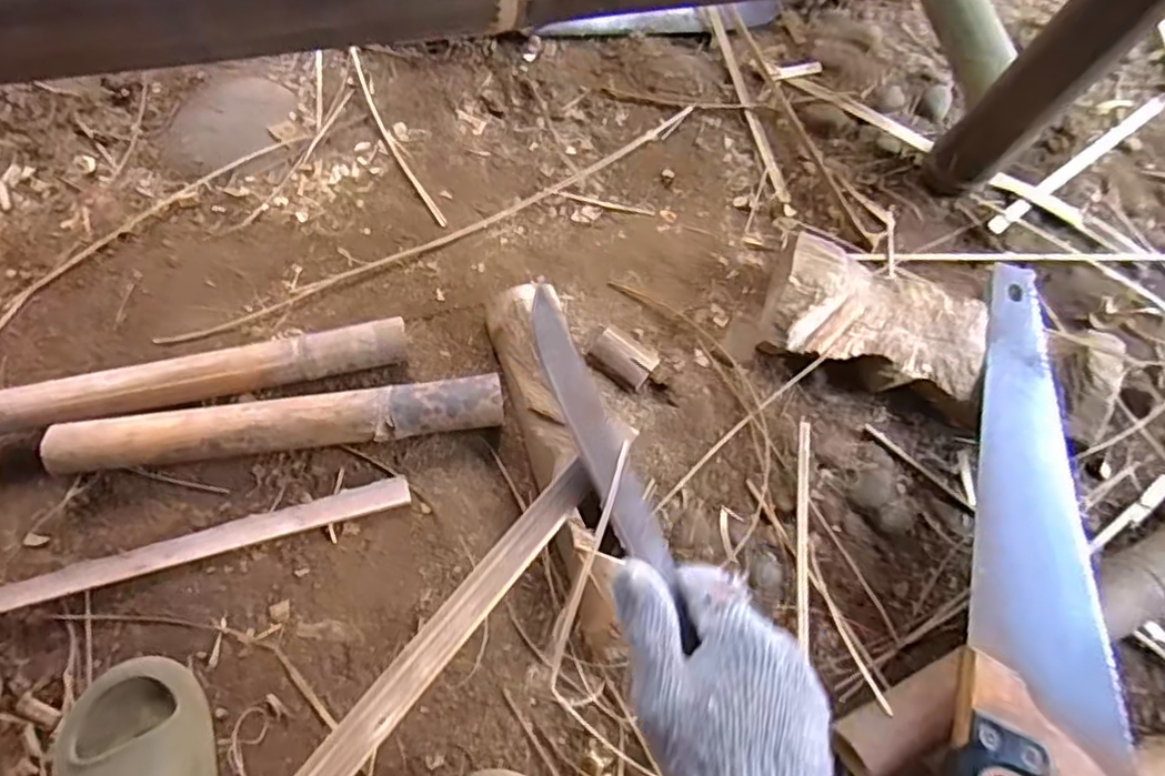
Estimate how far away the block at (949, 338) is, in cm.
63.7
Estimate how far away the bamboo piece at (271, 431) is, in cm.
61.9
